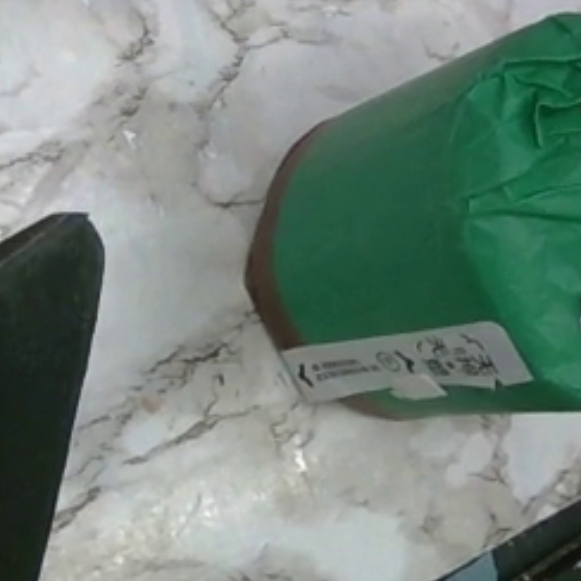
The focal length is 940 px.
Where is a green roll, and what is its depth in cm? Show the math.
Pixel: (436, 217)
Endpoints: (498, 41), (508, 410)
Size in pixels = sqrt((508 - 498)^2 + (410 - 41)^2) = 369 px
True size ≈ 10.0 cm
Depth = focal length * true size / size in pixels = 940 * 10.0 / 369 = 25.5 cm
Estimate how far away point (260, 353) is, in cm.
31.1
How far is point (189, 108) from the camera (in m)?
0.313
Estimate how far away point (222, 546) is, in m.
0.288
